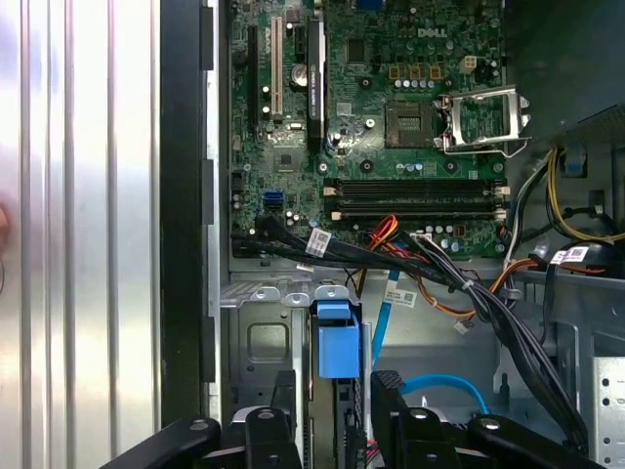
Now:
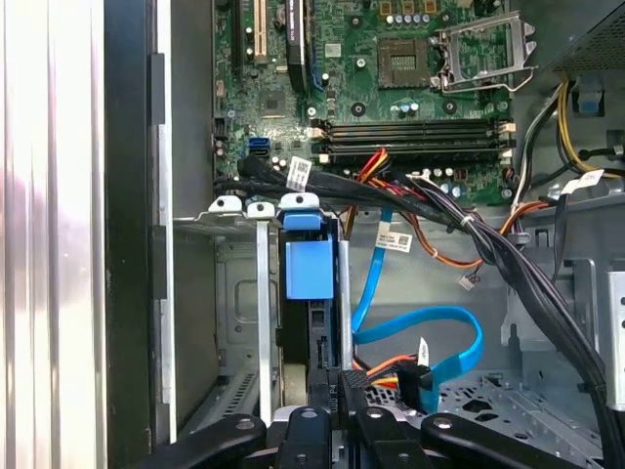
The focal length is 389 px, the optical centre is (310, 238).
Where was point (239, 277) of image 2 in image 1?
[251, 321]
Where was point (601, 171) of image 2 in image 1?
[586, 248]
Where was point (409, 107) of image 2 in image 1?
[414, 167]
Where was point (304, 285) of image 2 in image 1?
[334, 366]
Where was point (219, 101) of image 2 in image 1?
[235, 154]
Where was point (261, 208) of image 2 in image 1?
[297, 298]
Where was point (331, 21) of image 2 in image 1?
[343, 82]
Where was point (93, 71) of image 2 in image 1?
[110, 117]
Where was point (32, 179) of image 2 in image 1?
[49, 221]
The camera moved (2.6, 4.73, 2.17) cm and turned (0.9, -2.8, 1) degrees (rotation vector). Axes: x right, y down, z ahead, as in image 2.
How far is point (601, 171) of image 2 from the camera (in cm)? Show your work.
Match in image 1: (586, 248)
Lens distortion: small
Corrected for the turn = (586, 248) rotated by (-0.9, 2.8, -1) degrees = (616, 249)
Shift in y = 249 - 171 = 78 px
Pixels from centre = 249 - 238 = 11 px
Depth = (focal length * move down - pixels from centre * move ahead) / shift = (389 * 4.73 - 11 * 2.17) / 78 = (1839.97 - 23.87) / 78 = 1816.1 / 78 = 23.3 cm
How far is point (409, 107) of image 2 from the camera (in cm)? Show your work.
Match in image 1: (414, 167)
Lens distortion: small
Corrected for the turn = (414, 167) rotated by (-0.9, 2.8, -1) degrees = (433, 170)
Shift in y = 170 - 107 = 63 px
Pixels from centre = 170 - 238 = -68 px
Depth = (focal length * move down - pixels from centre * move ahead) / shift = (389 * 4.73 - (-68) * 2.17) / 63 = (1839.97 - (-147.56)) / 63 = 1987.53 / 63 = 31.5 cm
